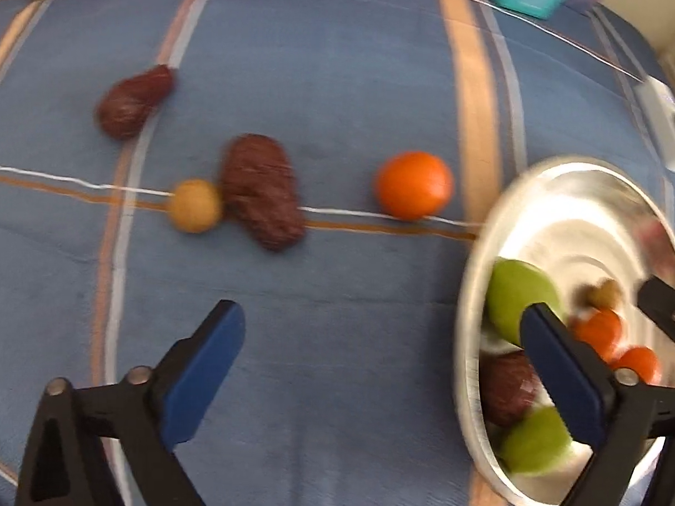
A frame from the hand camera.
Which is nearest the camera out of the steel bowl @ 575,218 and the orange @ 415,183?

the orange

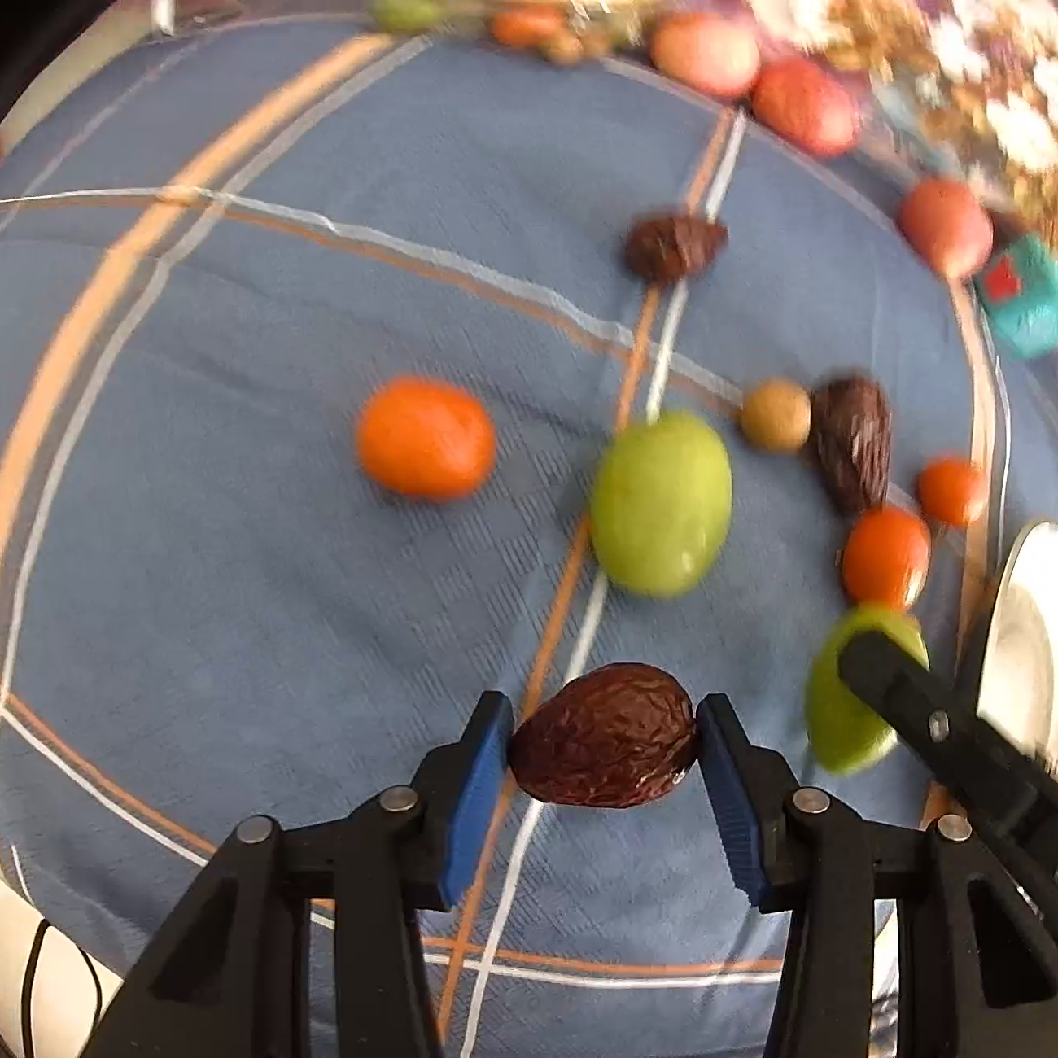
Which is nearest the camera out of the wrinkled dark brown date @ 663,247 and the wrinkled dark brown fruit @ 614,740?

the wrinkled dark brown fruit

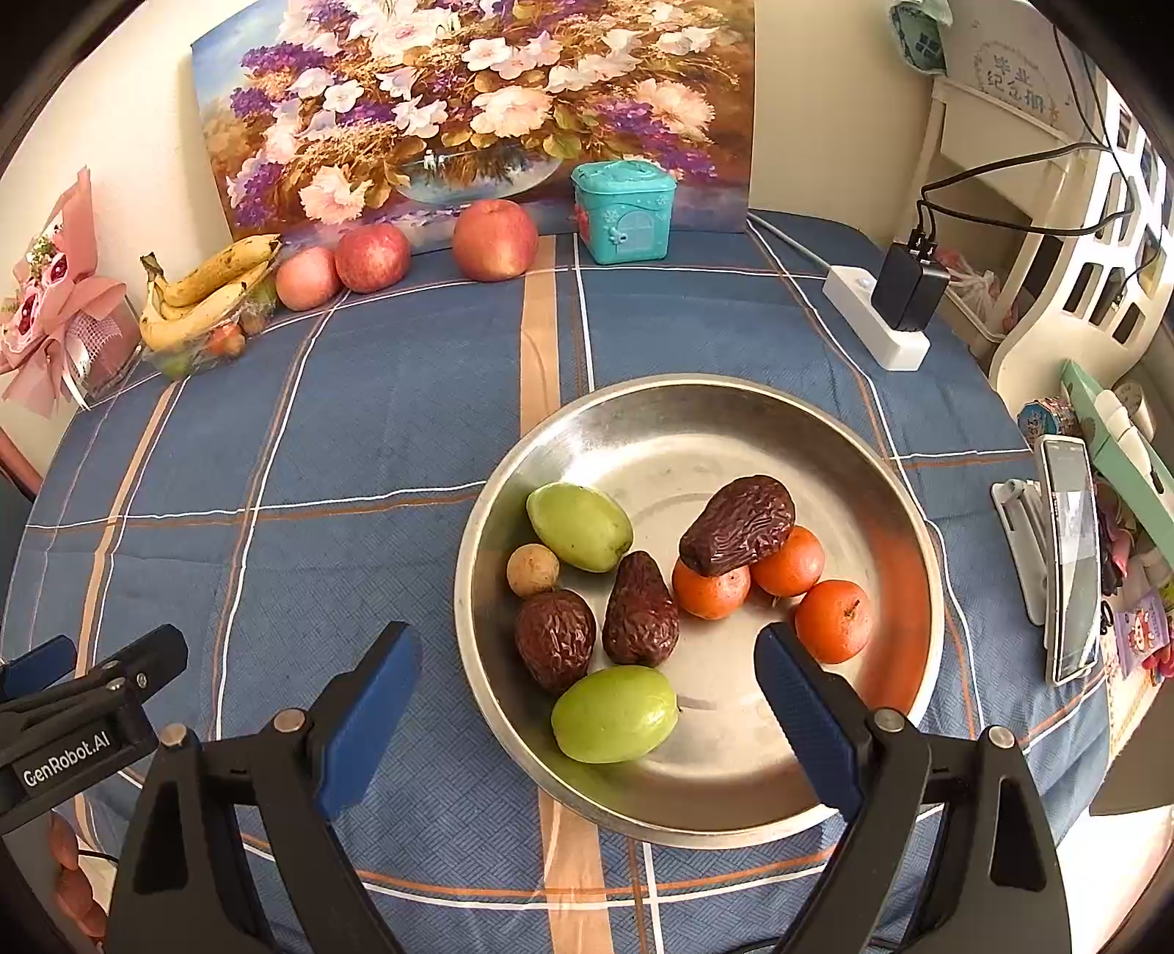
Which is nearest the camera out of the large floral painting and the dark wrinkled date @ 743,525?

the dark wrinkled date

